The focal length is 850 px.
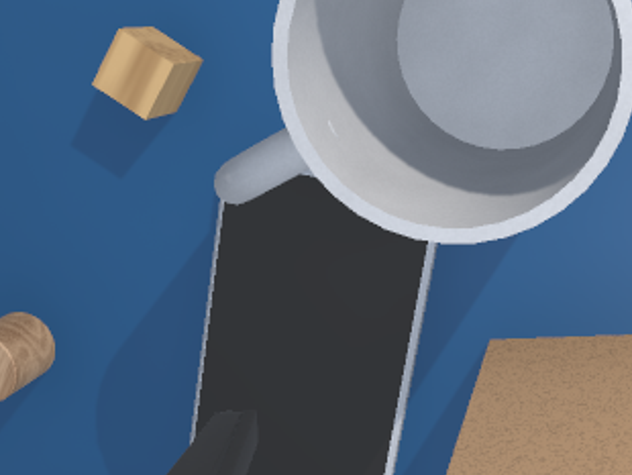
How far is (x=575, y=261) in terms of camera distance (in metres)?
0.246

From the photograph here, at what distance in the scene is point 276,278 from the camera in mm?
269

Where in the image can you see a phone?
(310, 376)

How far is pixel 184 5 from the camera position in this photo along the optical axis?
264 mm

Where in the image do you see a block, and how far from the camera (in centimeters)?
(147,72), 25.2 centimeters

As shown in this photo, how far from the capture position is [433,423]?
275 mm

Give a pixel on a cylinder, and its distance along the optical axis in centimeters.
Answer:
(3, 357), 29.3 centimeters

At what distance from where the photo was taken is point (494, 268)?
25.5cm

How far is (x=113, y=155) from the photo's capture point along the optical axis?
28.5 cm

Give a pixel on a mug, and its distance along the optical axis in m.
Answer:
[449, 60], 0.238 m
